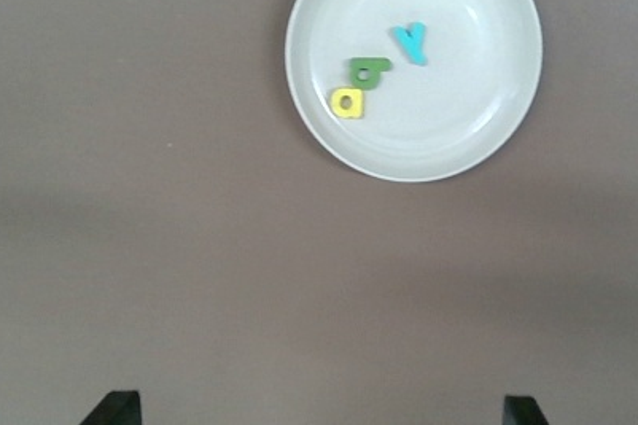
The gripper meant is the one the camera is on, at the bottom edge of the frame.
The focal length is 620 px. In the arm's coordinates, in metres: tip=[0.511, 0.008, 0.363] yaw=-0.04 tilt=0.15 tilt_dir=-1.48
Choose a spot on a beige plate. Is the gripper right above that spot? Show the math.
Beige plate: at (466, 112)
Going straight down, the gripper lands at: (342, 148)
Error right in the picture ≈ 0.102 m
Error up in the picture ≈ 0.027 m
Picture right, in the arm's axes = (cos(yaw), sin(yaw)) = (cos(-0.04), sin(-0.04)) = (0.999, -0.040)
Picture up, in the arm's axes = (-sin(yaw), cos(yaw)) = (0.040, 0.999)
Move = error right · picture right + error up · picture up = 0.102 · (0.999, -0.040) + 0.027 · (0.040, 0.999) = (0.103, 0.023) m
Target = tip + move = (0.511, 0.008) + (0.103, 0.023) = (0.614, 0.031) m
Length of the move = √(0.103² + 0.023²) = 0.106 m
Lined up (within 0.02 m)? 0.106 ≥ 0.02, so no
